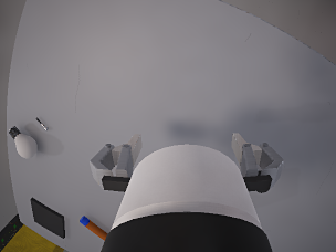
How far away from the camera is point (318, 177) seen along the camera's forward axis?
0.230 m

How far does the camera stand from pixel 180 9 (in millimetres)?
179

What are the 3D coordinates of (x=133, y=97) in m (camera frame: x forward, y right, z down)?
(0.218, -0.040, -0.032)

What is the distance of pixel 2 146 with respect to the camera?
48.94 inches

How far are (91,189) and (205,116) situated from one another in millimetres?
203

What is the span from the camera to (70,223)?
316 millimetres

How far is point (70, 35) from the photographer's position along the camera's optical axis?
0.657ft

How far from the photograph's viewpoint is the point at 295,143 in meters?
0.216

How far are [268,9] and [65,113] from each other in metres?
0.985

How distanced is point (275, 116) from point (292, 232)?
24.8cm

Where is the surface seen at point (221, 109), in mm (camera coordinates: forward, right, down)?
(212, 60, -18)

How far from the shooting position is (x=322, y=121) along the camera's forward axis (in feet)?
0.661

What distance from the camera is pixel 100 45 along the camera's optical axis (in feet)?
0.660

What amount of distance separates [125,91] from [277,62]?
0.177 m
